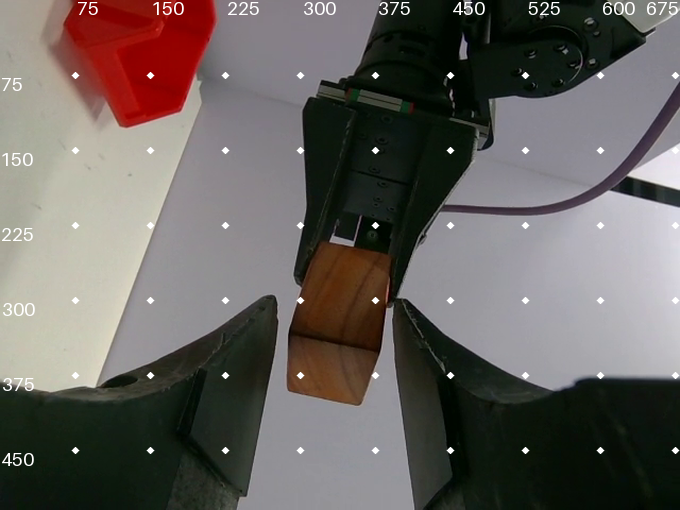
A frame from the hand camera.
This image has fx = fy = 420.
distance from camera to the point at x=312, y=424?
26.4 in

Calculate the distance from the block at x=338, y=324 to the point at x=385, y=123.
3.8 in

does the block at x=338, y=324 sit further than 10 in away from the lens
no

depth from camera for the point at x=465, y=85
9.8 in

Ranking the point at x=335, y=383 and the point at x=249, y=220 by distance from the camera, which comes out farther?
the point at x=249, y=220

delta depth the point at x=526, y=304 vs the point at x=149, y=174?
5.2 in

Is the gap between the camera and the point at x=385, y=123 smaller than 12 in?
yes

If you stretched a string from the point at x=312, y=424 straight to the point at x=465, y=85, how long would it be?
22.8 in

